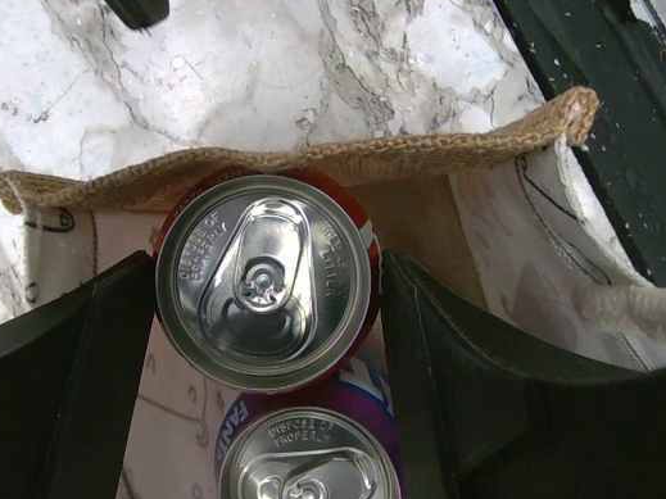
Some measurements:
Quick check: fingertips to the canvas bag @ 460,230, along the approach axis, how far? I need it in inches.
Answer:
2.6 inches
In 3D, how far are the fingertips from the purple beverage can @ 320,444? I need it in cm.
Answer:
5.5 centimeters
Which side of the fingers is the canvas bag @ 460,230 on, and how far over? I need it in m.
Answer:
right 0.091 meters
